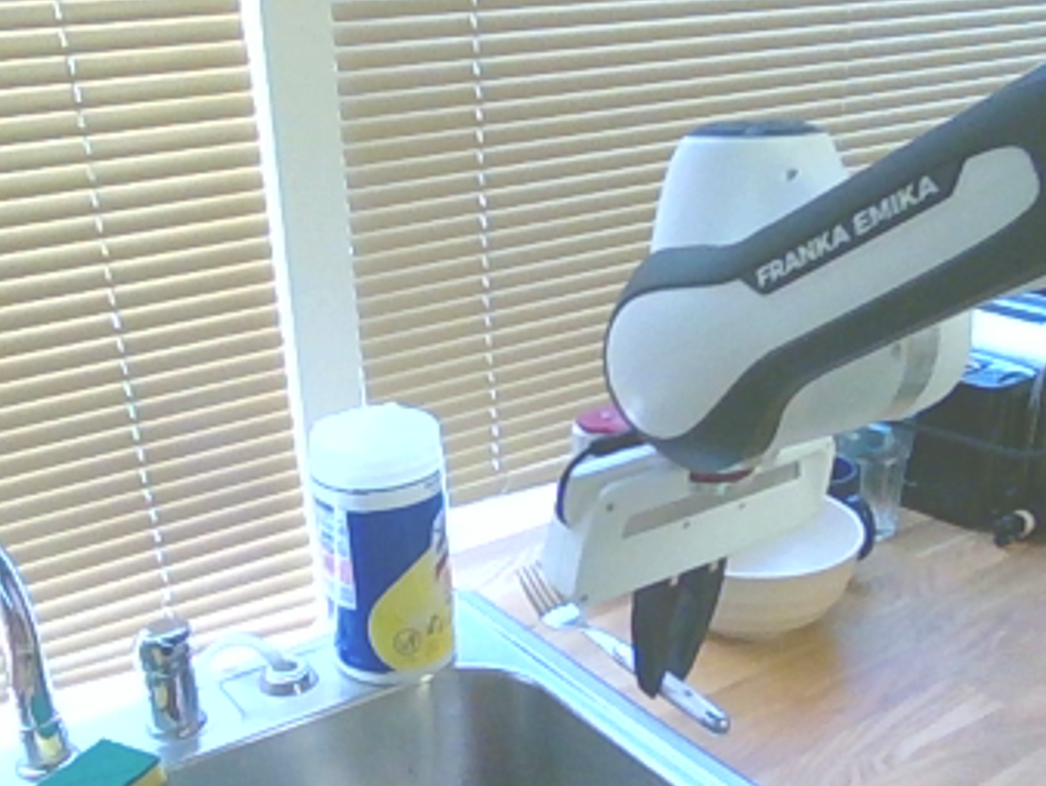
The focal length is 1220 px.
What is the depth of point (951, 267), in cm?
42.3
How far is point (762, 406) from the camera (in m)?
0.502
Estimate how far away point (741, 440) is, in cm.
51.9
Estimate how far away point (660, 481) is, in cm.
67.2
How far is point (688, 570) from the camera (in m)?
0.732
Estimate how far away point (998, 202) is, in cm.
40.8
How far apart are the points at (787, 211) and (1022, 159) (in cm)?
19.4
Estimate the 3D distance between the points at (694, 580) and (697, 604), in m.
0.018
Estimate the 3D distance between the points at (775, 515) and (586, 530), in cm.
15.1
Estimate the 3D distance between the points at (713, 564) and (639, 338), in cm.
25.0
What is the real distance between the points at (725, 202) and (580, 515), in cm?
17.8
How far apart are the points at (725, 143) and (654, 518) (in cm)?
20.8
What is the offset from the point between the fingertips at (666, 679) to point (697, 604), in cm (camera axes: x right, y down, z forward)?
1.3, -5.1, -3.4
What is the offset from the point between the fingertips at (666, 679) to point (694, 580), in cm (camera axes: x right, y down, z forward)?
1.0, -6.7, -4.1
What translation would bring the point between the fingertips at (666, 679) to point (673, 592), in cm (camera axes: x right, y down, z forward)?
-0.6, -6.0, -5.2
